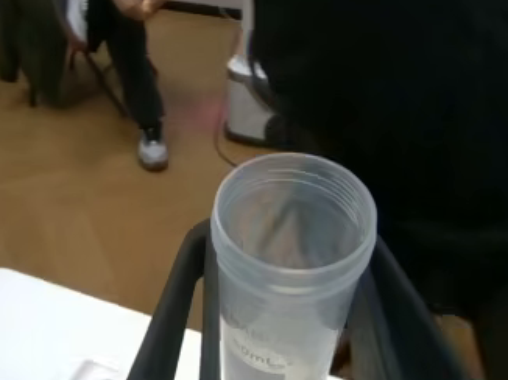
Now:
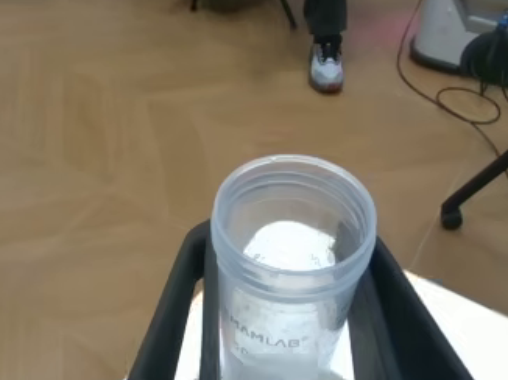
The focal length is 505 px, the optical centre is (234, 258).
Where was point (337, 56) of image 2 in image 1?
[159, 139]
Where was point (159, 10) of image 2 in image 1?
[0, 107]
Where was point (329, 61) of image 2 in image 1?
[153, 143]
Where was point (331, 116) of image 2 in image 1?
[160, 190]
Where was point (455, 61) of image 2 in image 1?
[261, 136]
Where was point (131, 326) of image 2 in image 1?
out of view
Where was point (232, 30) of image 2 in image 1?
[70, 122]
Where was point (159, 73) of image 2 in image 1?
[1, 165]
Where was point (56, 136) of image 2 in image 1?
out of view
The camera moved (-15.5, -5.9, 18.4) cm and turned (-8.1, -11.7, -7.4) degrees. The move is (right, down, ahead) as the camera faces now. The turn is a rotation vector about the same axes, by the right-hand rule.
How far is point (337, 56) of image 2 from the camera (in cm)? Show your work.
Same point in image 1: (159, 139)
Lens distortion: small
With the camera's turn undone = (159, 139) rotated by (8.1, 11.7, 7.4) degrees = (283, 59)
Shift in x = 283 − 337 = -54 px
Pixels from centre = 283 − 234 = 49 px
Depth = (focal length × move right − pixels from centre × move ahead) / shift = (505 × (-15.5) − 49 × 18.4) / (-54) = (-7827.5 − 901.6) / (-54) = -8729.1 / (-54) = 161.7 cm
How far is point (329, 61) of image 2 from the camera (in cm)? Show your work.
Same point in image 1: (153, 143)
Lens distortion: small
With the camera's turn undone = (153, 143) rotated by (8.1, 11.7, 7.4) degrees = (276, 63)
Shift in x = 276 − 329 = -53 px
Pixels from centre = 276 − 234 = 42 px
Depth = (focal length × move right − pixels from centre × move ahead) / shift = (505 × (-15.5) − 42 × 18.4) / (-53) = (-7827.5 − 772.8) / (-53) = -8600.3 / (-53) = 162.3 cm
